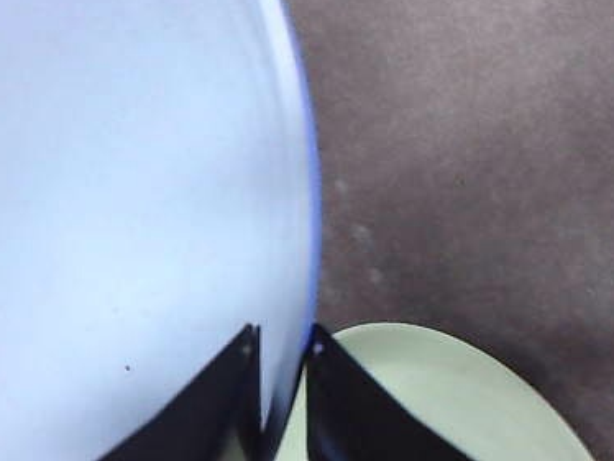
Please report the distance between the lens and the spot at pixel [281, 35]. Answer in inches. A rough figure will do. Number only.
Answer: 5
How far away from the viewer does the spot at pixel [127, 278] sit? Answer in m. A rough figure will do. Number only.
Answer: 0.16
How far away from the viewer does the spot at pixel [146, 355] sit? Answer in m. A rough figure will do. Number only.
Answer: 0.16
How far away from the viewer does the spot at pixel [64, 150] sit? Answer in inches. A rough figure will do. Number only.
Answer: 7
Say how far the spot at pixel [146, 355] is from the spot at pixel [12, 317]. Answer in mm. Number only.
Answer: 41
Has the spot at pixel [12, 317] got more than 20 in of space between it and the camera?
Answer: no
